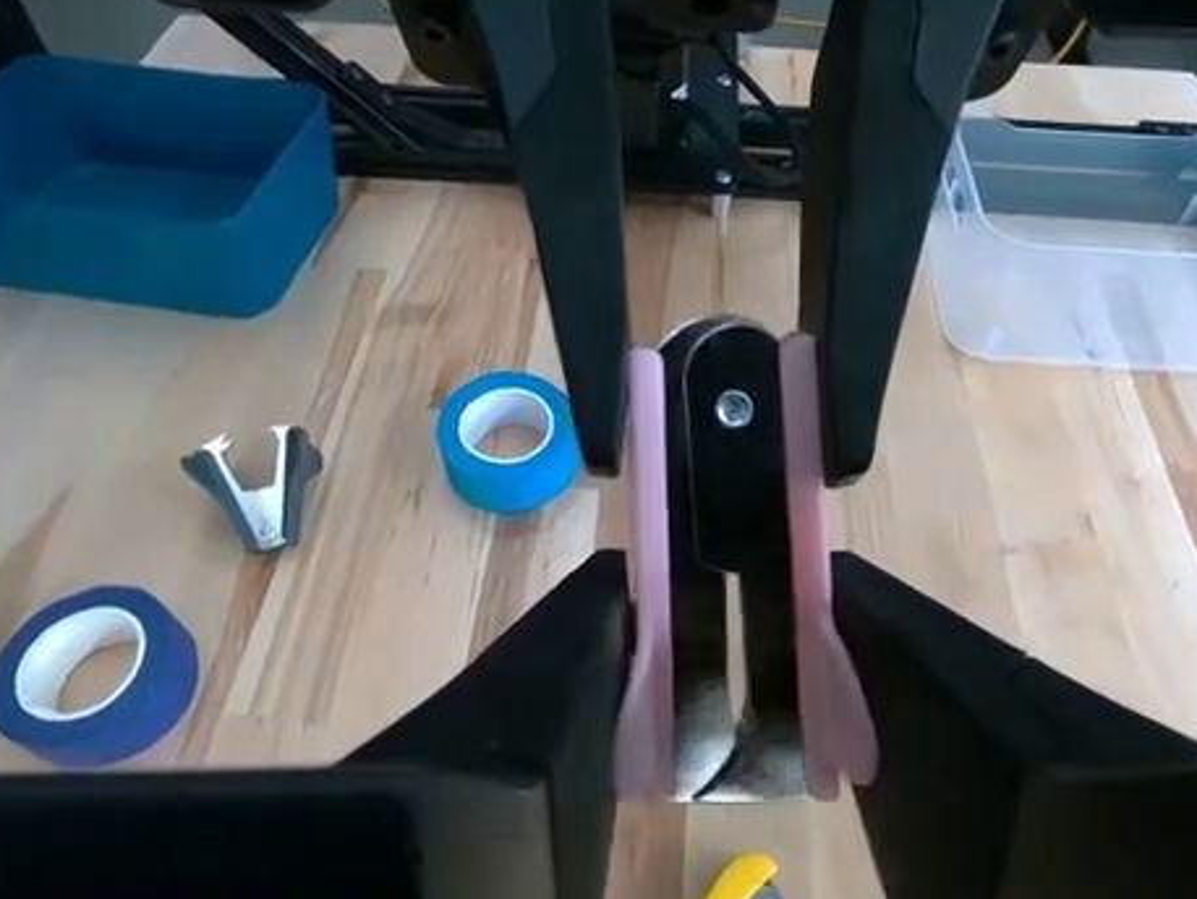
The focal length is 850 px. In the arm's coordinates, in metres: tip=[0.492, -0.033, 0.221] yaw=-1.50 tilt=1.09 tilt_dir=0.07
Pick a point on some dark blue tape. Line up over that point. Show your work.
Dark blue tape: at (111, 735)
Going straight down, the gripper lands at: (736, 582)
Error right in the picture ≈ -0.199 m
Error up in the picture ≈ 0.059 m (measured in the arm's xy plane; from this camera angle, the point appears below the landing spot)
Picture right, in the arm's axes = (cos(yaw), sin(yaw)) = (cos(-1.50), sin(-1.50)) = (0.071, -0.997)
Picture up, in the arm's axes = (-sin(yaw), cos(yaw)) = (0.997, 0.071)
Move = error right × picture right + error up × picture up = -0.199 × (0.071, -0.997) + 0.059 × (0.997, 0.071) = (0.045, 0.203) m
Goal = tip + move = (0.492, -0.033) + (0.045, 0.203) = (0.537, 0.170) m
Distance to move = √(0.045² + 0.203²) = 0.208 m
Already lined up (within 0.02 m)? 0.208 ≥ 0.02, so no
